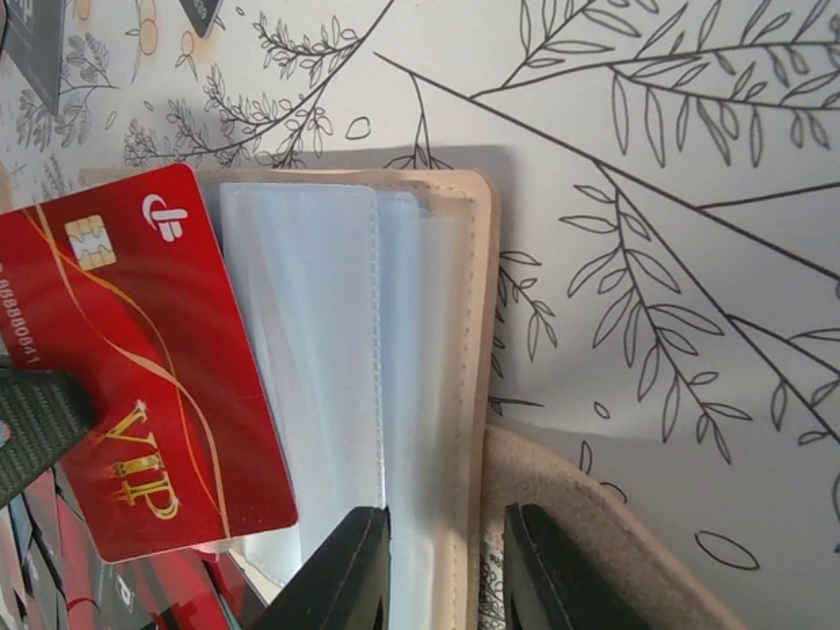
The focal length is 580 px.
**Question:** Should the gripper move right or left so that it ends up closer to the red card at column 107, row 291?
A: left
B: right
**Answer:** A

**Question:** Is the gap between the gripper fingertips and the black VIP card at column 23, row 39 larger than 10 cm, measured in a straight line?
A: Yes
B: No
**Answer:** A

**Question:** With the red card at column 107, row 291 as the destination, does the black VIP card at column 23, row 39 travel closer to the camera or farther from the camera?
A: farther
B: closer
**Answer:** B

**Question:** Which way does the red card at column 107, row 291 have to go in the picture to reach the black VIP card at column 23, row 39? Up or down?
A: up
B: down
**Answer:** A

